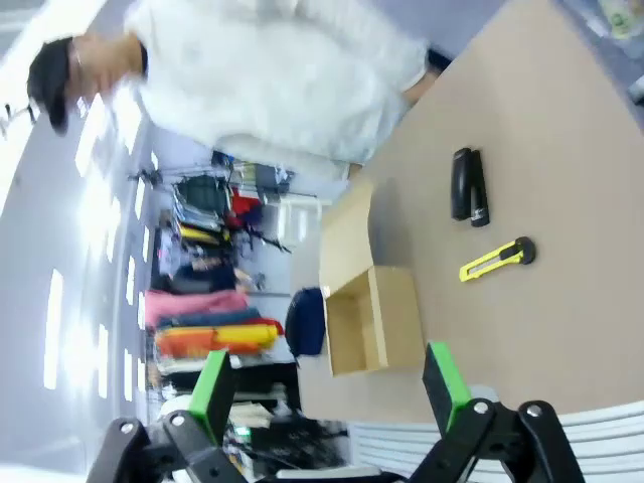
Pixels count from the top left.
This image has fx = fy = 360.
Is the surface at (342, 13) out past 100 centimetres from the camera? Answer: nope
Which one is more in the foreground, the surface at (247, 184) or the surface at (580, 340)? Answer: the surface at (580, 340)
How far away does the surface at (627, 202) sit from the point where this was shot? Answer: 29.9 centimetres
